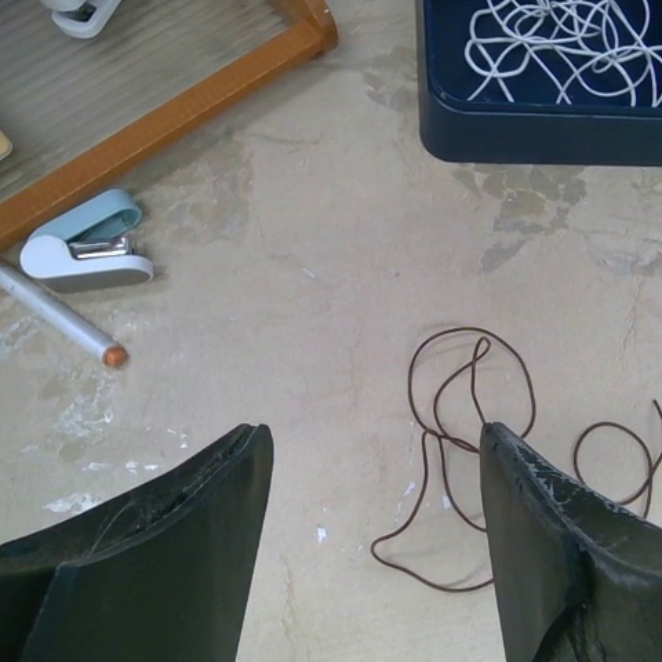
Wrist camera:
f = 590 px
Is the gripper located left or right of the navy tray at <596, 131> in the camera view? left
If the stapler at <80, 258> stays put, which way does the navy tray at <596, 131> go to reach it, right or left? left
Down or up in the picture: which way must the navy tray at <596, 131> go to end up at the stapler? down
